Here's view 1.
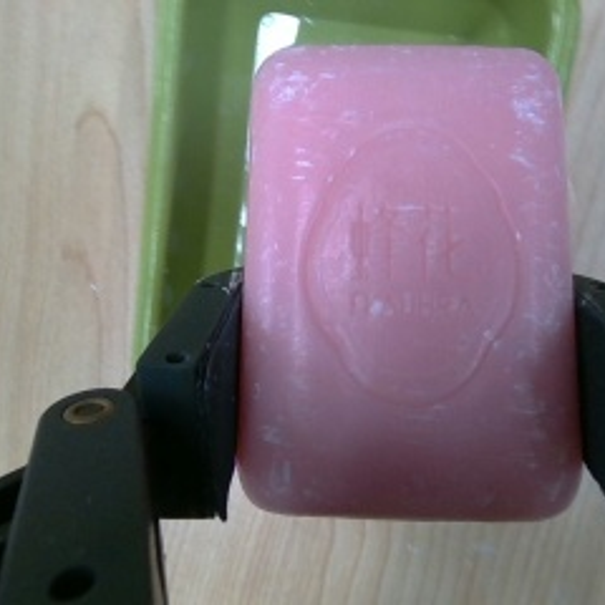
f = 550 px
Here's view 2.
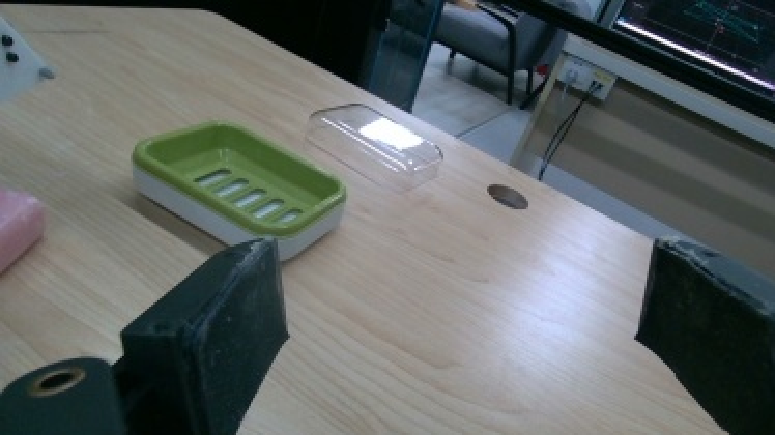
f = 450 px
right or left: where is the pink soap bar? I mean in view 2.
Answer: left
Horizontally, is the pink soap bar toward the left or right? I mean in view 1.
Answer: right
